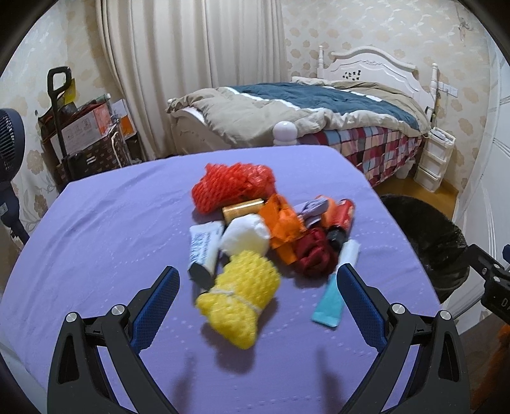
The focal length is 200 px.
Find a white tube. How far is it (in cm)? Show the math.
Location: (204, 247)
Edge pixels: (189, 251), (218, 257)
Size in pixels = sqrt((218 - 189)^2 + (257 - 251)^2) = 30 px
True size: about 2.7 cm
Distance from the camera = focal length * true size / size in pixels = 200 * 2.7 / 30 = 18.0 cm
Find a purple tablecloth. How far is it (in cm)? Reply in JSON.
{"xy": [105, 229], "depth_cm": 24.2}
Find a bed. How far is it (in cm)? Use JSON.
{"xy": [319, 115], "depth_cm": 49.5}
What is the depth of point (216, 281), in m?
0.134
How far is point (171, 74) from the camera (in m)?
1.381
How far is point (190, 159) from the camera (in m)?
0.399
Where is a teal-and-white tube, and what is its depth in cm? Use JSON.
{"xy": [330, 304], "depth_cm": 14.8}
